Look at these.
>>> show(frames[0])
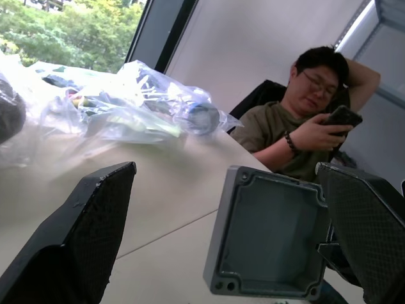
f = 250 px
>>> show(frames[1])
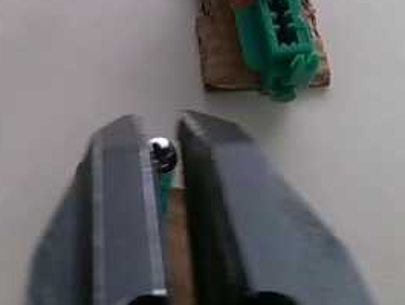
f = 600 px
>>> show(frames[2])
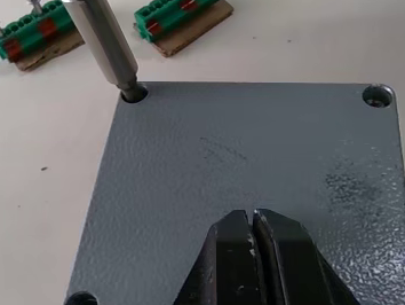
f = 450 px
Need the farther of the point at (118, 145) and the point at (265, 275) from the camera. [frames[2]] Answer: The point at (118, 145).
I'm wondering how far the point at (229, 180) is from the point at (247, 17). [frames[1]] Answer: Approximately 61 mm.
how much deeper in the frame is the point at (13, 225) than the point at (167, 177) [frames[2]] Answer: Approximately 67 mm.
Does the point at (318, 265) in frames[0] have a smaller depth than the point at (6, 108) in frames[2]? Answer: Yes.
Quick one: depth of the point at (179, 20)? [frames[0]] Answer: Approximately 775 mm.
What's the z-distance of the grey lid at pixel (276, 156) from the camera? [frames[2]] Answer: Approximately 114 mm.
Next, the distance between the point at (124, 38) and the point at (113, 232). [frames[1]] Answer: Approximately 80 mm.
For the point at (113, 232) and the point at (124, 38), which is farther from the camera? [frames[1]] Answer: The point at (124, 38).
